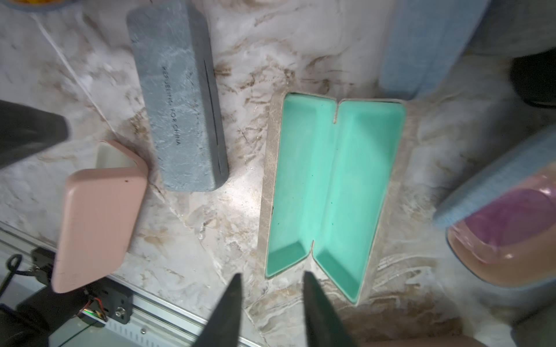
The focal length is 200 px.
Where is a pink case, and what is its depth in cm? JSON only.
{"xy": [105, 190], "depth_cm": 19.8}
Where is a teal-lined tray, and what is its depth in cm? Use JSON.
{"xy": [336, 153], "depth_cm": 18.0}
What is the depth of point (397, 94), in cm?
14.4
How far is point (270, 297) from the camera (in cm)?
26.2
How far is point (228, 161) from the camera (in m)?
0.224
